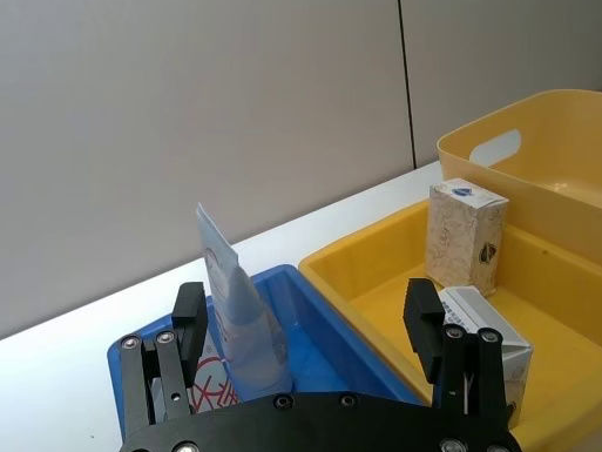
what depth is the plain tube at (236, 317) at
Round it. Answer in a sentence. -> It's 28 centimetres away.
What is the depth value of point (283, 184)? Round it. Answer in a sentence. -> It's 62 centimetres away.
Measure how far point (29, 223) and point (479, 390) are from each other. Round it. Tell me briefly. -> Somewhere around 49 centimetres.
please estimate depth for point (301, 436)
Round it. Answer in a sentence. -> I'd estimate 12 centimetres.
